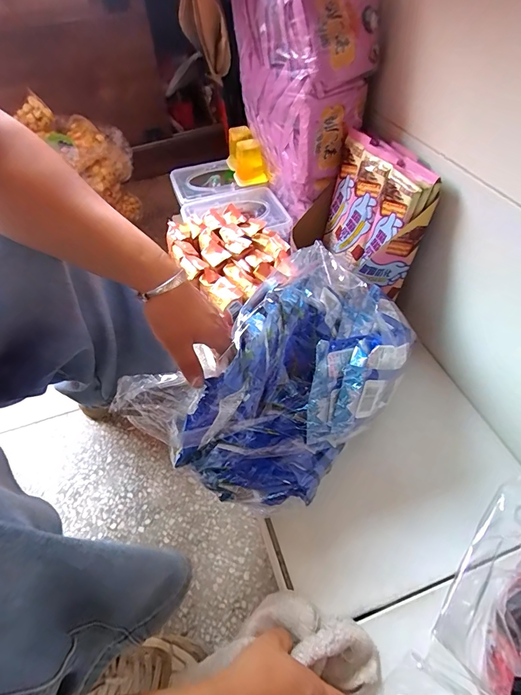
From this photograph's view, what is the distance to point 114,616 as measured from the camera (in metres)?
0.339

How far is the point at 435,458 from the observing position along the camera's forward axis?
51.2 cm

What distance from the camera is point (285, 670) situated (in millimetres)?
317

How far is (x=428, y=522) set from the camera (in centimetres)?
46.7

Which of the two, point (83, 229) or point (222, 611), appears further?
point (222, 611)

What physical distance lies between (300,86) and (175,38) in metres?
1.105

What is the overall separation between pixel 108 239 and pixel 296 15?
42.4cm

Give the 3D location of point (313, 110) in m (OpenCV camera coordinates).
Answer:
(0.080, -0.355, 0.554)

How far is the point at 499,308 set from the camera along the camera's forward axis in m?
0.511

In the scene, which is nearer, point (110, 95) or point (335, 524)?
point (335, 524)

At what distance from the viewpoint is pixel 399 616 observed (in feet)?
1.311

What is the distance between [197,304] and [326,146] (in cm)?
41.2

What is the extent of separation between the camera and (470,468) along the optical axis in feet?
1.603

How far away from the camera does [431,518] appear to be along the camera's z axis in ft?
1.538

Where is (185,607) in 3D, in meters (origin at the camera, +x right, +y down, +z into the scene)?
(-0.107, 0.367, 0.521)

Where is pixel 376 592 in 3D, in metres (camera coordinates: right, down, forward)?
(0.132, 0.278, 0.419)

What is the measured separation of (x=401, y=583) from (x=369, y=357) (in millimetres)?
262

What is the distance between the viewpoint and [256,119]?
72.2 cm

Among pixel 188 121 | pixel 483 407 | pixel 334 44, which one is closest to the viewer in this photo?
pixel 334 44

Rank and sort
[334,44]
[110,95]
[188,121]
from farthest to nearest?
[188,121], [110,95], [334,44]

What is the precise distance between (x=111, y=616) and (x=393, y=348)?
0.402m

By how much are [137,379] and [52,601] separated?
21.0 cm

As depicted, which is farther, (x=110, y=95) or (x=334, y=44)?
(x=110, y=95)
